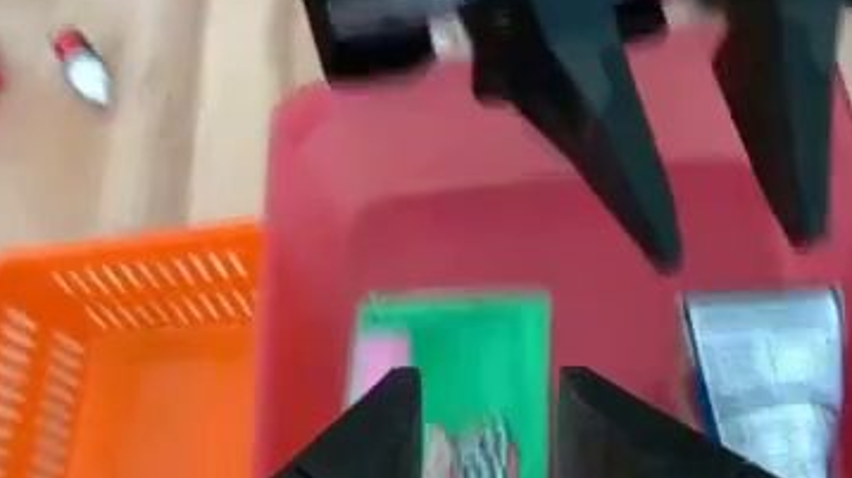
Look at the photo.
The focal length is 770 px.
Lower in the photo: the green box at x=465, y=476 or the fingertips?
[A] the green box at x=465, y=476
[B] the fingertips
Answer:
A
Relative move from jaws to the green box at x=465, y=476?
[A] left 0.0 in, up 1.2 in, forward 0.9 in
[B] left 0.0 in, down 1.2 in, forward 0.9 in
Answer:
B
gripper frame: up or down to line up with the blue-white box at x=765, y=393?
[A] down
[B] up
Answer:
A
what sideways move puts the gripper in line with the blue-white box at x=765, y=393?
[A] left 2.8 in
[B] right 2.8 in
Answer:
B
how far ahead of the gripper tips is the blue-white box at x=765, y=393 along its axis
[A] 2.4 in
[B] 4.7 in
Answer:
A
